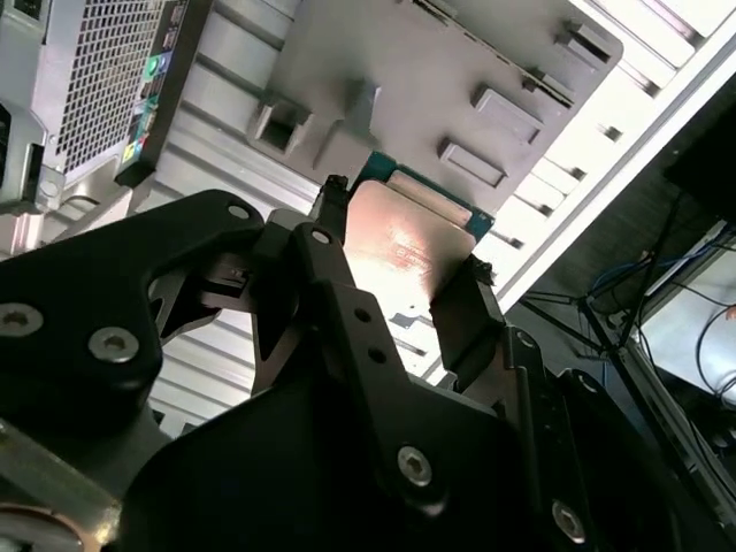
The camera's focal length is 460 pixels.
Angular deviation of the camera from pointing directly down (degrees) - 35°
